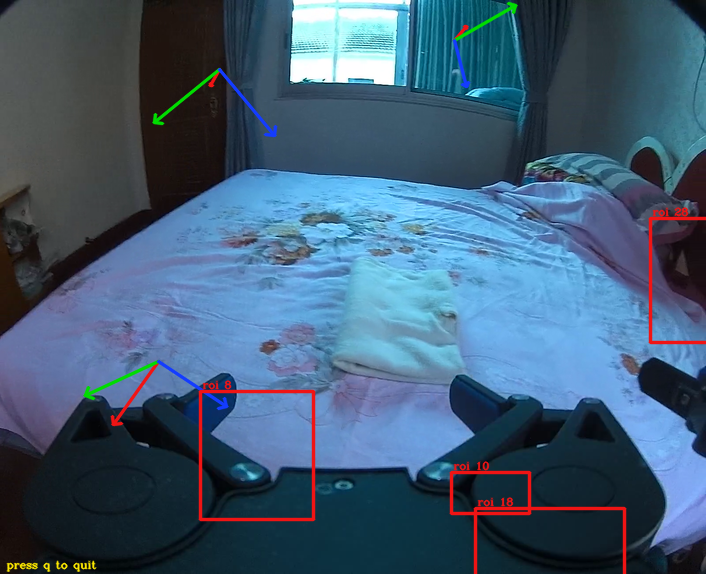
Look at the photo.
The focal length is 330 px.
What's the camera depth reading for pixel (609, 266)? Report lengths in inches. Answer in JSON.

{"value_in": 30.6}

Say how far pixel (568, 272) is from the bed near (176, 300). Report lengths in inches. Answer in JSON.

{"value_in": 37.1}

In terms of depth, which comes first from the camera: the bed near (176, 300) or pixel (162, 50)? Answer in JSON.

{"value": "bed near (176, 300)"}

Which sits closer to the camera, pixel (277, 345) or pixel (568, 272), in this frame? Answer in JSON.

{"value": "pixel (277, 345)"}

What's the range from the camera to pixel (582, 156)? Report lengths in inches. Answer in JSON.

{"value_in": 40.1}

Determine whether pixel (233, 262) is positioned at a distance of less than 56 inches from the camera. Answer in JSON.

{"value": true}

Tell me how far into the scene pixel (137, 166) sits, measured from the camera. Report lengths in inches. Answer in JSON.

{"value_in": 88.2}

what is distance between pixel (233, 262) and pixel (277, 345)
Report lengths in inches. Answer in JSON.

{"value_in": 12.2}

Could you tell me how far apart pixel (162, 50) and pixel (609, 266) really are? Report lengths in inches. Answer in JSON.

{"value_in": 120.9}

